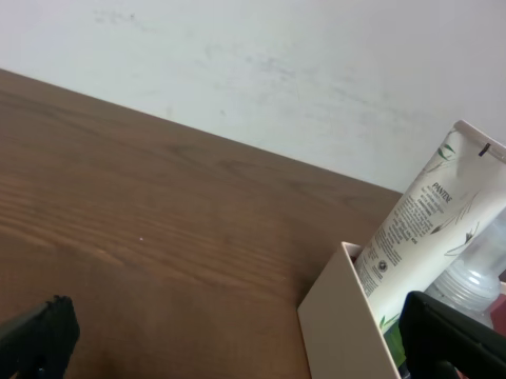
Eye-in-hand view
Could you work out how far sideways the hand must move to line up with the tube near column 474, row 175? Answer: 14.8 centimetres right.
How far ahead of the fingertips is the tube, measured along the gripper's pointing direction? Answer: 11.8 centimetres.
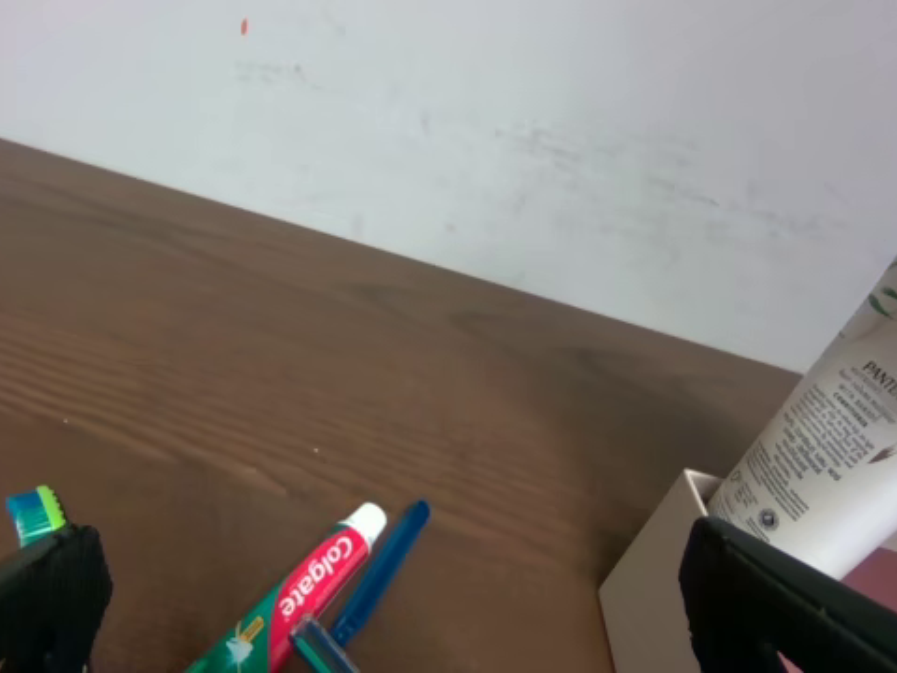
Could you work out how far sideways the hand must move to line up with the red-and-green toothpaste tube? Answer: 4.7 centimetres left.
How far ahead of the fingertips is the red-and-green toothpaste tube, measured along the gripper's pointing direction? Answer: 8.7 centimetres.
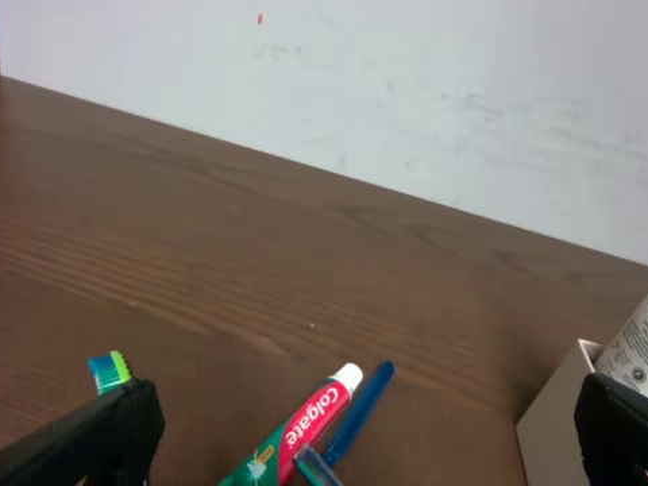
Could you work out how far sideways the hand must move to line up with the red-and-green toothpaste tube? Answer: 2.4 centimetres left.
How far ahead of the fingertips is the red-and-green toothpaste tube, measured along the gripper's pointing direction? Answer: 12.5 centimetres.
